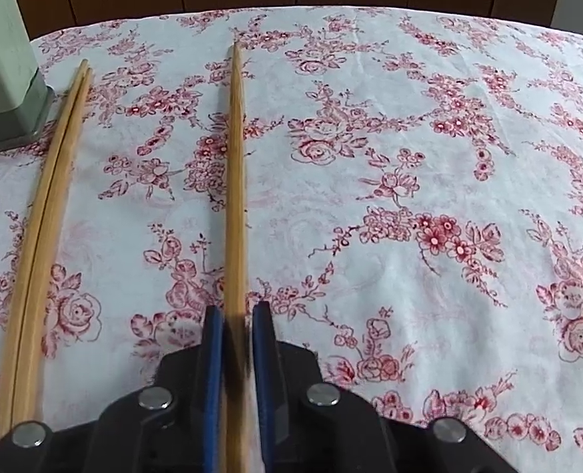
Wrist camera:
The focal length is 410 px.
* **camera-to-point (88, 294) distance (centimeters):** 13.4
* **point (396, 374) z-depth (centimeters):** 12.2
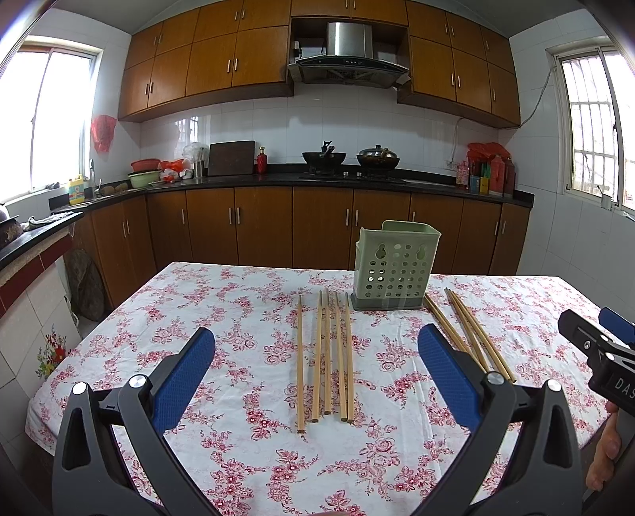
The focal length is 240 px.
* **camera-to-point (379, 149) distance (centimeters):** 156.6
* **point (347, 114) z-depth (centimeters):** 178.2
